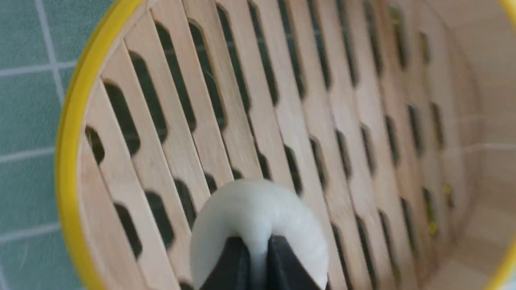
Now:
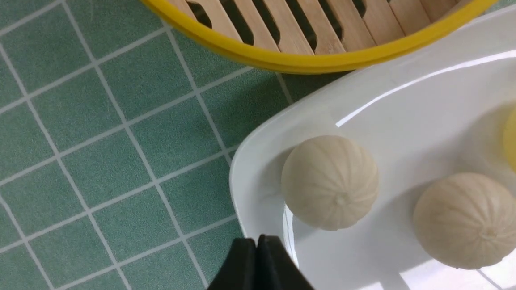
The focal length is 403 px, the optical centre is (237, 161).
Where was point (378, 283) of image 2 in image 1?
out of view
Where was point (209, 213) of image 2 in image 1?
out of view
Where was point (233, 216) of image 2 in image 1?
out of view
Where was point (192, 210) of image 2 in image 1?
out of view
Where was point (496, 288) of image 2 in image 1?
out of view
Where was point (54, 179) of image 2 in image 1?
out of view
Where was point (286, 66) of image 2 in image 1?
out of view
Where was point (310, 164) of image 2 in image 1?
out of view
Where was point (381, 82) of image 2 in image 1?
out of view
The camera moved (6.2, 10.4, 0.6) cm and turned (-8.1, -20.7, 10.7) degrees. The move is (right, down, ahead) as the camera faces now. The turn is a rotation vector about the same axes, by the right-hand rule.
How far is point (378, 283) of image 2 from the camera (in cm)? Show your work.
In image 1: out of view, so can't triangulate
Depth by eye ≈ 24.9 cm
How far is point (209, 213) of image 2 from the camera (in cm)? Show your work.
In image 1: out of view, so can't triangulate
Depth by eye ≈ 25.4 cm
